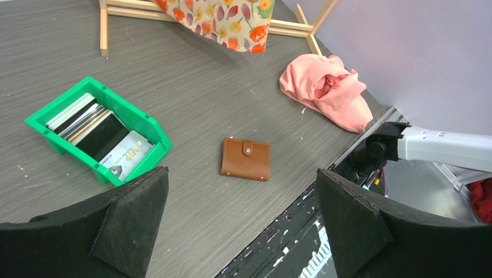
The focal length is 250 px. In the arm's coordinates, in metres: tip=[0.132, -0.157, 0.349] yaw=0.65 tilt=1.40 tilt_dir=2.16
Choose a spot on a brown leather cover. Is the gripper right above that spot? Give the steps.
Brown leather cover: pixel (246, 153)
Spot straight below the gripper: (178, 243)
Offset right in the image ≈ 0.114 m
Offset up in the image ≈ 0.178 m
Image right, in the arm's axes = (cos(yaw), sin(yaw)) = (cos(0.65), sin(0.65)) = (0.796, 0.605)
Image up, in the arm's axes = (-sin(yaw), cos(yaw)) = (-0.605, 0.796)
Move = offset right × image right + offset up × image up = 0.114 × (0.796, 0.605) + 0.178 × (-0.605, 0.796) = (-0.017, 0.211) m
Goal = tip + move = (0.132, -0.157) + (-0.017, 0.211) = (0.115, 0.054) m
Distance to move = √((-0.017)² + 0.211²) = 0.212 m
Lined up (within 0.02 m)? 0.212 ≥ 0.02, so no
